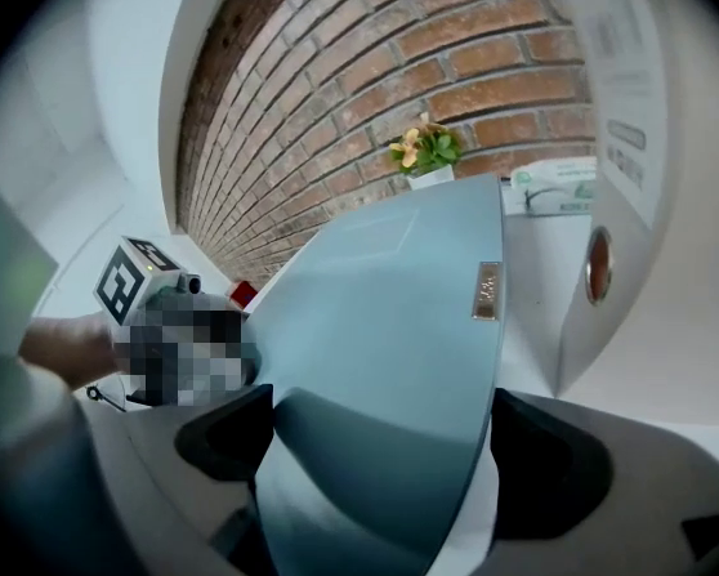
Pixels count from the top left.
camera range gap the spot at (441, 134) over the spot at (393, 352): 16.3 cm
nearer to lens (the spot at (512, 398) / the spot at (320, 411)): the spot at (512, 398)
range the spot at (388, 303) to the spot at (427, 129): 29.6 cm
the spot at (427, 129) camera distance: 23.8 cm
